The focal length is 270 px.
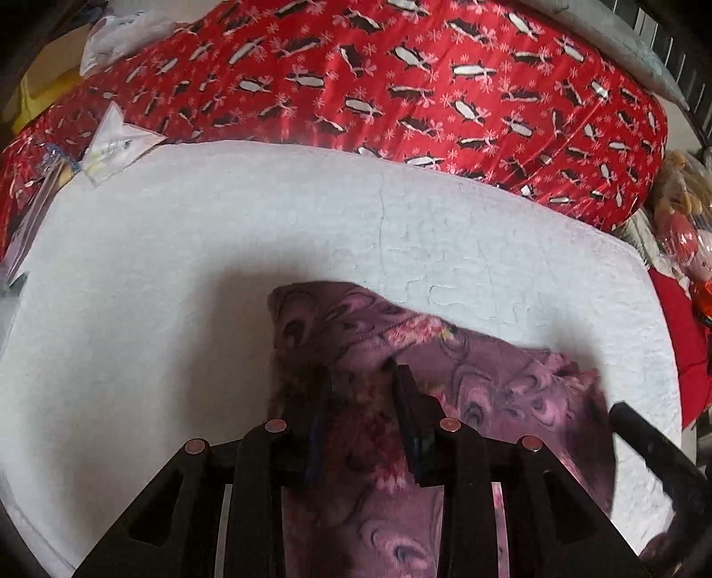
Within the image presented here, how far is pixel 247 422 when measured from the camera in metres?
0.14

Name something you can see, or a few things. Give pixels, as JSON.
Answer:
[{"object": "red blanket", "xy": [401, 89]}, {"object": "purple cloth", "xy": [490, 378]}]

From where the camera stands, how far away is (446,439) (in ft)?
0.23

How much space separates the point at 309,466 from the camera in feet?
0.21

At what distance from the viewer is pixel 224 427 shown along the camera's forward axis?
139 millimetres

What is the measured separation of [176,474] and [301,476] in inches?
1.43

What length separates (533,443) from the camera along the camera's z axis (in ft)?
0.20

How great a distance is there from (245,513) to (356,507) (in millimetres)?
52

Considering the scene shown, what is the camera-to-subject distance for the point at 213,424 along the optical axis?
0.14 m

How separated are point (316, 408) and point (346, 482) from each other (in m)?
0.03

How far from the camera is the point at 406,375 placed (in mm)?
107

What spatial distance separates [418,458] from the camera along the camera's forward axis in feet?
0.22

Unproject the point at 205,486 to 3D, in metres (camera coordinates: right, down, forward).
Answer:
(-0.040, 0.050, 0.051)

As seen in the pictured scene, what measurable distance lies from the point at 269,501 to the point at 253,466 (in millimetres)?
13

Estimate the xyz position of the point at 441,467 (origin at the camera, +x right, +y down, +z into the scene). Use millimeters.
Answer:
(24, 49, 64)
